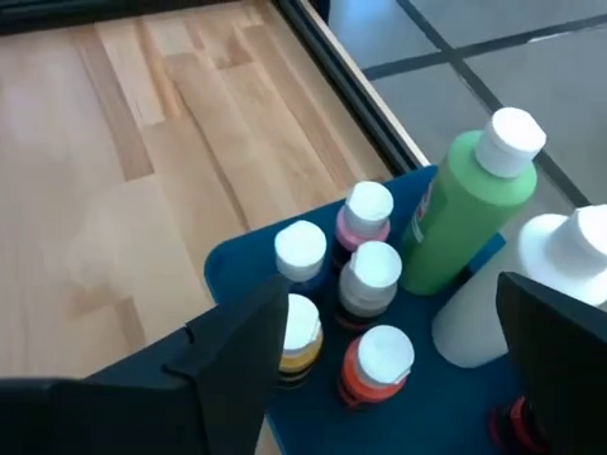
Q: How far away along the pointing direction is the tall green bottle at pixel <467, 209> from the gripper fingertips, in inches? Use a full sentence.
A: Projected onto the approach axis, the distance from the fingertips to the tall green bottle at pixel <467, 209> comes to 4.3 inches.
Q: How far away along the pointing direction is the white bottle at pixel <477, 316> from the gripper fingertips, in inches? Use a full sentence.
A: Projected onto the approach axis, the distance from the fingertips to the white bottle at pixel <477, 316> comes to 4.4 inches.
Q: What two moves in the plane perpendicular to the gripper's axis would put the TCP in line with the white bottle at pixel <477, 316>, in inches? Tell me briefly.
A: Move 2.2 inches right and 3.2 inches down.
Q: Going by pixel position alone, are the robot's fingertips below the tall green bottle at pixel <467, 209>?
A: Yes.
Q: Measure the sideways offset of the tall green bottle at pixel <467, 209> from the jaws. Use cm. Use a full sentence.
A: The arm's lateral step to align the jaws with the tall green bottle at pixel <467, 209> is 4.3 centimetres right.
